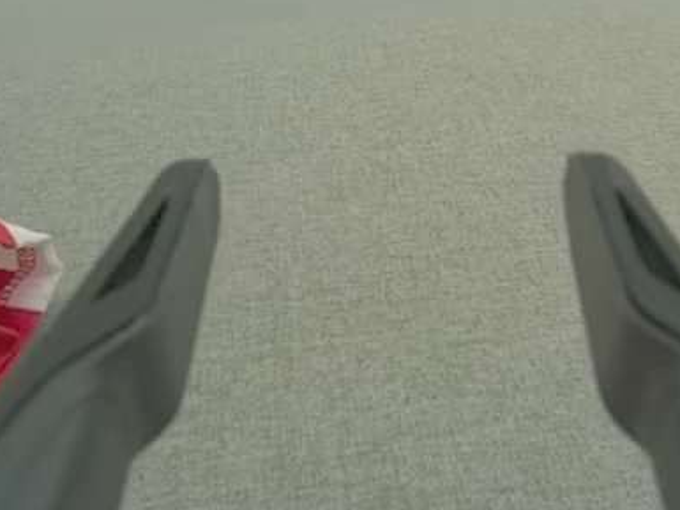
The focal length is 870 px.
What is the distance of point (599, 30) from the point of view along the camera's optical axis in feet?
1.469

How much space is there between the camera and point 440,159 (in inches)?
13.78

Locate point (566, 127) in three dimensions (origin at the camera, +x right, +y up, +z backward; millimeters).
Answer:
(96, 54, -366)

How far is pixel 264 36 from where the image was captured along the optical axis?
451 millimetres

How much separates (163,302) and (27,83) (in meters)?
0.367

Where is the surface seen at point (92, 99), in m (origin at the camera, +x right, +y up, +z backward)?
(-0.115, 0.072, -0.400)

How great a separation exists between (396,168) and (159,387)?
264 mm

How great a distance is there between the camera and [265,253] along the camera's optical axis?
30.8 centimetres

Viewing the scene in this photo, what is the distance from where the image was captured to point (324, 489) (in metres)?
0.239

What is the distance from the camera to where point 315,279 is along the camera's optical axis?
0.296m

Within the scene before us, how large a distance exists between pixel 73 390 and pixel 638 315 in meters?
0.052

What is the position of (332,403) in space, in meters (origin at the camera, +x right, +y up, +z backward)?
(-0.002, -0.042, -0.259)

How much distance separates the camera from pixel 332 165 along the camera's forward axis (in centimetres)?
34.7

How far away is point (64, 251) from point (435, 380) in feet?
0.455

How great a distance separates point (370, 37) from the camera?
0.445 meters

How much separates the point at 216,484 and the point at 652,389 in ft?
0.577

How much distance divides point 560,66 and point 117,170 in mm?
214

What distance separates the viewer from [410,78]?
40.7 cm
